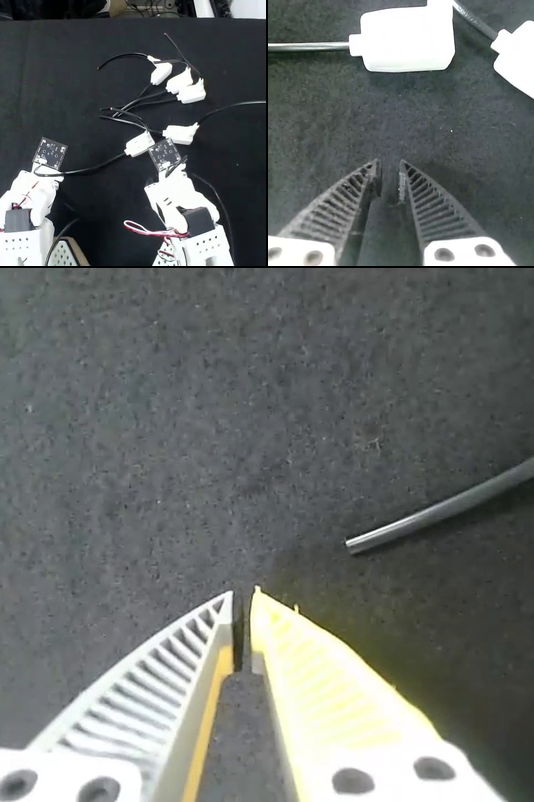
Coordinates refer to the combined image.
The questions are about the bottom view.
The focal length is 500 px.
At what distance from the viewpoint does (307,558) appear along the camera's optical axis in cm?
13.9

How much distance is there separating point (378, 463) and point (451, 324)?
4.1cm

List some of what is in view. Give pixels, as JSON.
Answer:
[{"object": "black cord", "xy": [498, 485]}]

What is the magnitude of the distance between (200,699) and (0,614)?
9.6 cm

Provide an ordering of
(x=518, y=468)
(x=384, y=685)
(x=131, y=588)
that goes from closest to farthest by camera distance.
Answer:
(x=384, y=685) < (x=518, y=468) < (x=131, y=588)

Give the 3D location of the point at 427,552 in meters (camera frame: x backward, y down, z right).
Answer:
(-0.132, 0.004, 0.042)

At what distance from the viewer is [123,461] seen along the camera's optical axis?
6.04 inches

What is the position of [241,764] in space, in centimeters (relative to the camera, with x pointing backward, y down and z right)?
(-14.0, 6.3, -0.7)

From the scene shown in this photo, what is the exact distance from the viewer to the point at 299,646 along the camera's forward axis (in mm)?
107

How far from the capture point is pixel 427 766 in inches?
2.98

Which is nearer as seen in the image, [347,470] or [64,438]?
[347,470]

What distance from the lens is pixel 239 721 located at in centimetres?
14.0

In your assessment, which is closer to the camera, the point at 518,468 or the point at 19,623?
the point at 518,468

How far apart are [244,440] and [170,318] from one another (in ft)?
0.148

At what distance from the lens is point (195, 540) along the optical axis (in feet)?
0.481

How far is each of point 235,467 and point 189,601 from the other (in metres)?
0.041

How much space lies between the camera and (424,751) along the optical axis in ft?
0.249

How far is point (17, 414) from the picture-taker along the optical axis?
0.535 feet
